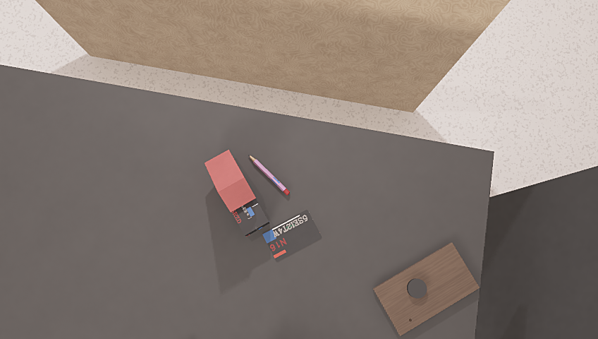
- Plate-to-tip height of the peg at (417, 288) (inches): 0.3
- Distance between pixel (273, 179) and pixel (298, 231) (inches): 3.8
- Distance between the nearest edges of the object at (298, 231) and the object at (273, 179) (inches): 1.4
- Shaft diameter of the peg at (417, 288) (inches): 1.2
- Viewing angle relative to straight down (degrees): 10
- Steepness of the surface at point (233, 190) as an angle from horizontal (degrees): 48
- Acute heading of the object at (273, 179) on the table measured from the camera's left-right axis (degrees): 44
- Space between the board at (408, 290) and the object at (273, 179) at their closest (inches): 8.2
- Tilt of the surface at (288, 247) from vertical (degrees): 90
